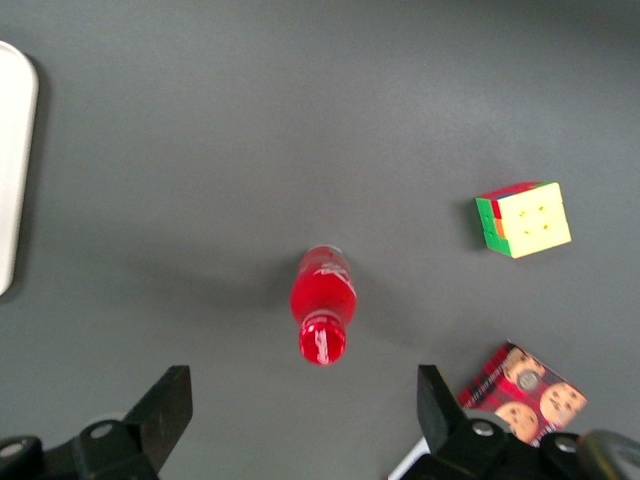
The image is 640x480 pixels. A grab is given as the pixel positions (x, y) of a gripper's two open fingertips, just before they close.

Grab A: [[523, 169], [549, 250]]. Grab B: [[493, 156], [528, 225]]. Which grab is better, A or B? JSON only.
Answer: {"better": "A", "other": "finger_hits_object"}

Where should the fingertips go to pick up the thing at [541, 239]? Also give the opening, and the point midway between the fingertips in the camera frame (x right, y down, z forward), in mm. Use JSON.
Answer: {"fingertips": [[506, 173], [532, 257]], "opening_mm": 89, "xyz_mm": [192, -24, 377]}

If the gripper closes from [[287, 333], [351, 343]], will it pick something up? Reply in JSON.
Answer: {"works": true}

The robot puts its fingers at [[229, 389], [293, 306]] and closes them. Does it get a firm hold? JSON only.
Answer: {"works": false, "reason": "slips"}

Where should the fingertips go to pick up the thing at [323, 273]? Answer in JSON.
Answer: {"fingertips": [[284, 315], [359, 314]]}

